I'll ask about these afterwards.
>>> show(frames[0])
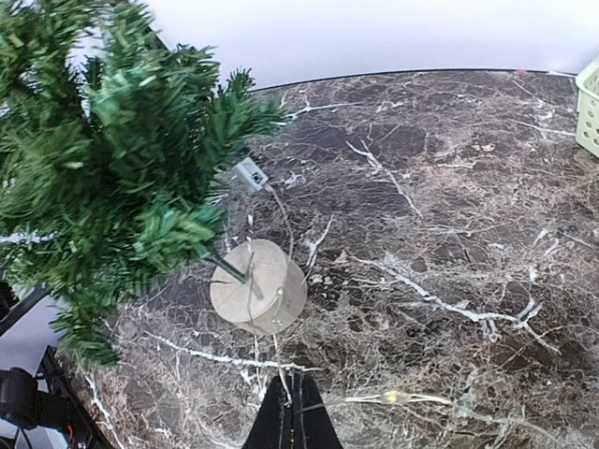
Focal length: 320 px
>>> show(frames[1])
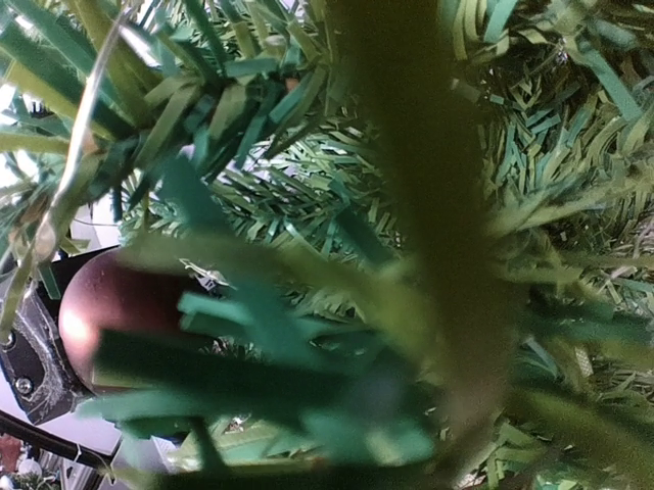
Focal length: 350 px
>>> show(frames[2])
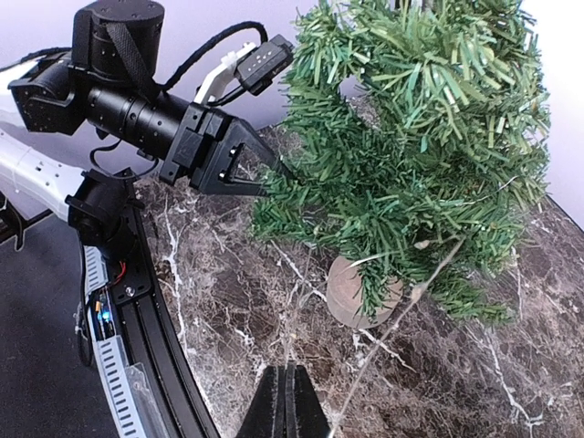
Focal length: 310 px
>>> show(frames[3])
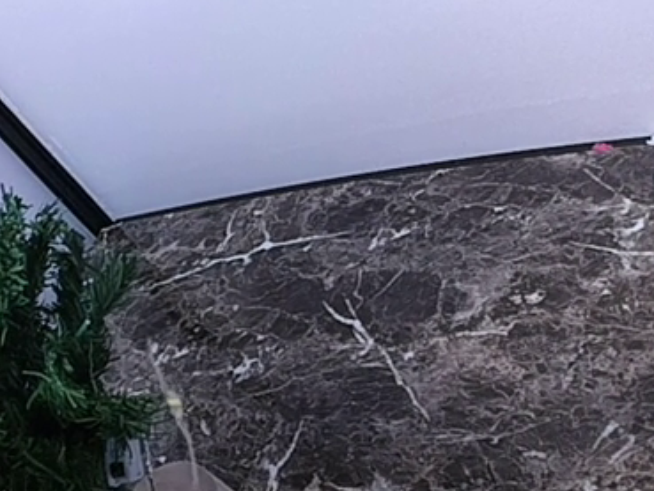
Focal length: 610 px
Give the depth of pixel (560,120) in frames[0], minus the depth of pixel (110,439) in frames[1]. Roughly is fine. -29 centimeters
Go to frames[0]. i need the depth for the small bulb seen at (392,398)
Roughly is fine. 24 centimeters
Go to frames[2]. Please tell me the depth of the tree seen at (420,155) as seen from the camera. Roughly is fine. 17 centimeters
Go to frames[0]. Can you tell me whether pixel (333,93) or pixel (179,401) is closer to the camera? pixel (179,401)
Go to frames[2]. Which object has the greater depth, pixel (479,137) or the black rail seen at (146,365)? the black rail seen at (146,365)
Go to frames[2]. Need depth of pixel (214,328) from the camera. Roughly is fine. 39 centimeters
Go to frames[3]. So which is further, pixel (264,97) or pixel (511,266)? pixel (264,97)
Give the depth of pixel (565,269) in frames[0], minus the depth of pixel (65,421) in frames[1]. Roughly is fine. -30 centimeters
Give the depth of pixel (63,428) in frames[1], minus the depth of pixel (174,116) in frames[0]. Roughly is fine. 36 centimeters
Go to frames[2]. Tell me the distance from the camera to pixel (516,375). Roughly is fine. 30 centimeters
